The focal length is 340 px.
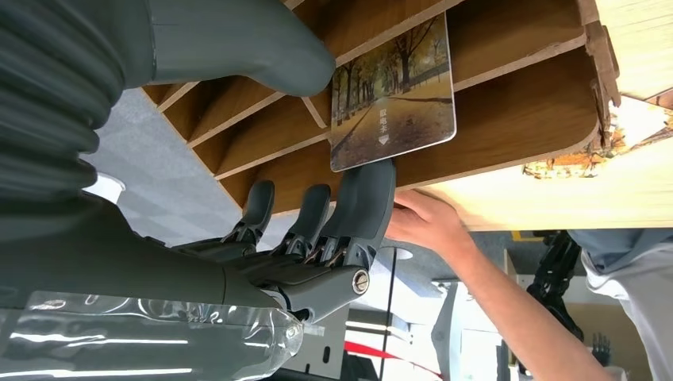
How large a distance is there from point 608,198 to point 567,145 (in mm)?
316

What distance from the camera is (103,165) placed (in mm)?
1746

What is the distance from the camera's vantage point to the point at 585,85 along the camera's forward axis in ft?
0.36

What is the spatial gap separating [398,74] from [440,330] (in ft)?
7.84

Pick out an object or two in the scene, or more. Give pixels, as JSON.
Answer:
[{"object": "card", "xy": [392, 90]}]

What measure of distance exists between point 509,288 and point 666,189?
0.620 ft

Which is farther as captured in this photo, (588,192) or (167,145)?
(167,145)

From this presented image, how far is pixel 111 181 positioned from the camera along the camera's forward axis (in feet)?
6.03

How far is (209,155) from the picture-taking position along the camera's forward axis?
202mm

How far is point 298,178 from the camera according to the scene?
0.20 m

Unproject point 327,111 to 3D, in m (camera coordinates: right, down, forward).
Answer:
(-0.004, -0.037, 0.150)

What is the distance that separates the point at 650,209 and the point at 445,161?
355 mm

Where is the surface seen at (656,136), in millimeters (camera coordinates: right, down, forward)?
(252, -46, 266)

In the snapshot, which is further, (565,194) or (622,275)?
(622,275)

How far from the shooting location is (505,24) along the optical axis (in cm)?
11.4

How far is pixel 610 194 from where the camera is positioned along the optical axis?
13.30 inches

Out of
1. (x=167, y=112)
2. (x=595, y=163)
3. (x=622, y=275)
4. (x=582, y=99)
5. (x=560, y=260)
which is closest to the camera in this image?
(x=582, y=99)

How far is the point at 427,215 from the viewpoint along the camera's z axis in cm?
39.1
